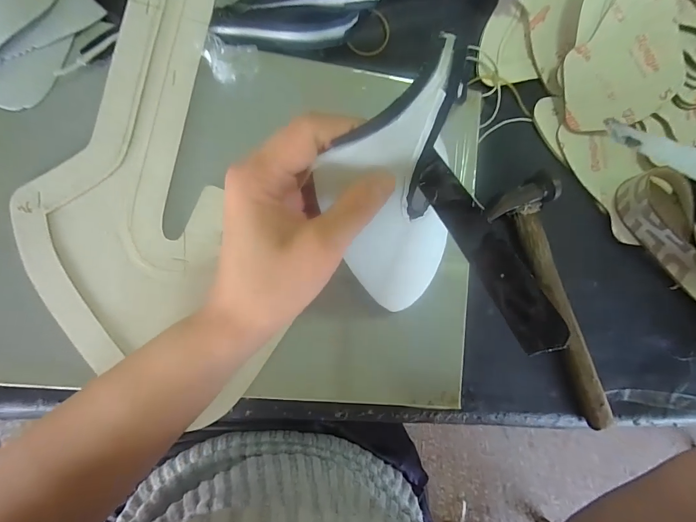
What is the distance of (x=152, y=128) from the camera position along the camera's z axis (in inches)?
11.83

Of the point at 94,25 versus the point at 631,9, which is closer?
the point at 94,25

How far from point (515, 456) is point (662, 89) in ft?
3.535

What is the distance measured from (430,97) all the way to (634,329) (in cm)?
35.9

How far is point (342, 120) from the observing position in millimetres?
176

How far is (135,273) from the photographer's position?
29.2 cm

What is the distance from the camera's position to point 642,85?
1.191 ft

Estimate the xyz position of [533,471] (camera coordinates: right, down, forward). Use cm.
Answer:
(55.3, 62.7, 112.4)

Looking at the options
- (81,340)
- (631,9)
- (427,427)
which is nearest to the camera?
(81,340)

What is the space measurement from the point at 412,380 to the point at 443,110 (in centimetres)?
22.7

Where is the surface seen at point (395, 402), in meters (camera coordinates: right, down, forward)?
(0.040, 0.120, 0.321)

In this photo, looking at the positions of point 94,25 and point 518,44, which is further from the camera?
point 518,44

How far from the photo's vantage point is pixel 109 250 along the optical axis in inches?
11.40

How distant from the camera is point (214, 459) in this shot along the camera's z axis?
345 millimetres

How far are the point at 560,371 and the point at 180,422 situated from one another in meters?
0.335

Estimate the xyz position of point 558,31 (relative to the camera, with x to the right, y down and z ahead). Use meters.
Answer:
(0.210, -0.230, 0.378)

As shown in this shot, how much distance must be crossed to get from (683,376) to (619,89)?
0.293m

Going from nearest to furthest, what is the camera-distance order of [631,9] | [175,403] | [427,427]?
[175,403] → [631,9] → [427,427]

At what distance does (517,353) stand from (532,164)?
18.6cm

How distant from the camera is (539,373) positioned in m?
0.364

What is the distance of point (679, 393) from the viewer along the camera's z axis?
38.0cm

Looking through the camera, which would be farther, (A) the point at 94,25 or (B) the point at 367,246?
(A) the point at 94,25

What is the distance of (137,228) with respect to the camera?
29.3 cm
